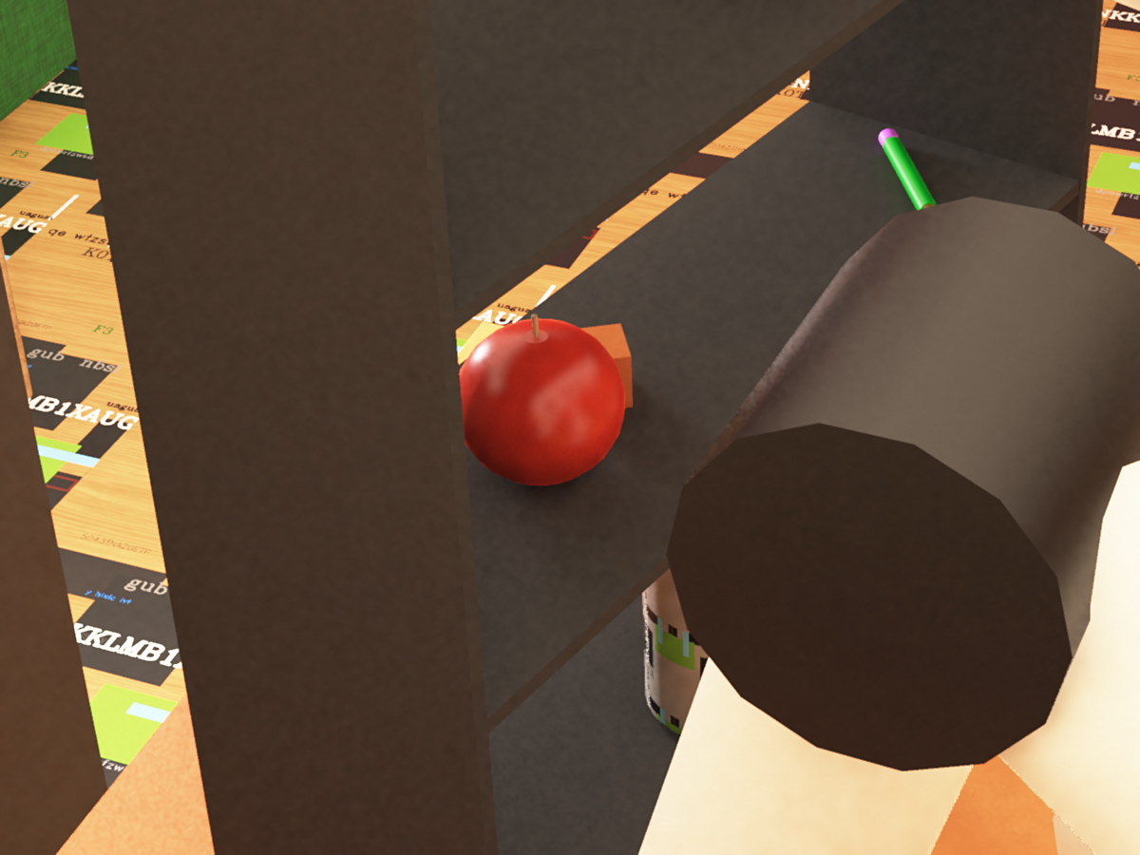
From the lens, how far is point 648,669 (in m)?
1.175

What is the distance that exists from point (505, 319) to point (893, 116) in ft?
6.256

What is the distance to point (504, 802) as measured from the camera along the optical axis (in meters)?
1.147

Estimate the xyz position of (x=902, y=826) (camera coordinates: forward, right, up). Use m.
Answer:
(0.622, 0.083, -0.100)

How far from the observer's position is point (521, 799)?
3.766 feet

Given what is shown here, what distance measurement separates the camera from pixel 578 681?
121.3cm

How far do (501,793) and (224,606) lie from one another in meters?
0.221

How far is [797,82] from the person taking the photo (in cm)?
366.5

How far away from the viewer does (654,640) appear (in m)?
1.155

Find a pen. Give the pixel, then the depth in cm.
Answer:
(905,169), 122.9 cm

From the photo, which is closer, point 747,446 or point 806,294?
point 747,446

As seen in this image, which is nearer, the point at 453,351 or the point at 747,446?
the point at 747,446

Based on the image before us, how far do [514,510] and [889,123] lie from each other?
371 mm

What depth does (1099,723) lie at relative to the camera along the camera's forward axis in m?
0.542

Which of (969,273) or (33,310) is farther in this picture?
(33,310)

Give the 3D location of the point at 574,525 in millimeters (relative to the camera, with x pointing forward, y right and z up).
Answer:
(1020, 2, -40)

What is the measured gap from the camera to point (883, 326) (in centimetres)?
55.8

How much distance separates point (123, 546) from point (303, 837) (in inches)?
71.91
